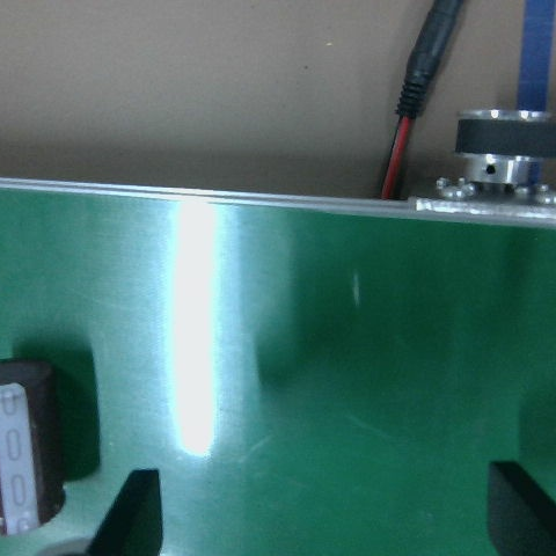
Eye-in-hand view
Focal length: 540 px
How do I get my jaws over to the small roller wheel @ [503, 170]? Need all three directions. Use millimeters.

55 mm to the right / 91 mm up / 9 mm forward

